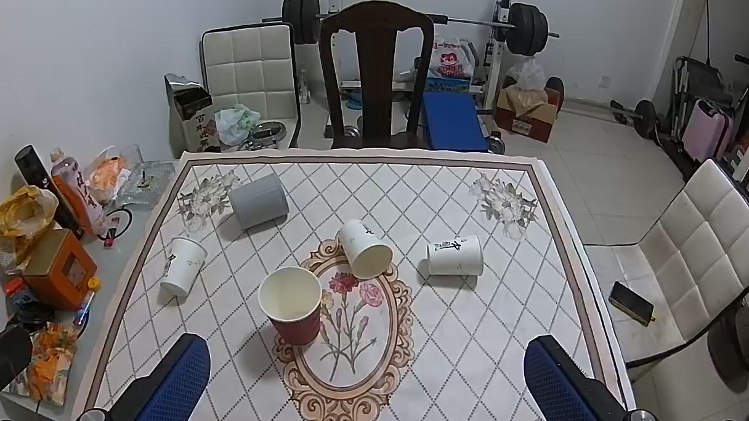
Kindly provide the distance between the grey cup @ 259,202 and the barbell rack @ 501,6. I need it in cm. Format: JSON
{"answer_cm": 193.6}

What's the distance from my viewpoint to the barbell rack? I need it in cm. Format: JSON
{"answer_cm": 181.3}

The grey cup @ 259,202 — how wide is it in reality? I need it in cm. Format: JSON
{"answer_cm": 10.0}

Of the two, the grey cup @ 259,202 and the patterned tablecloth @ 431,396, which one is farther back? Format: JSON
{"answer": "grey cup"}

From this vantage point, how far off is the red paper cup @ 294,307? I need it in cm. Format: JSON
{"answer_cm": 51.4}

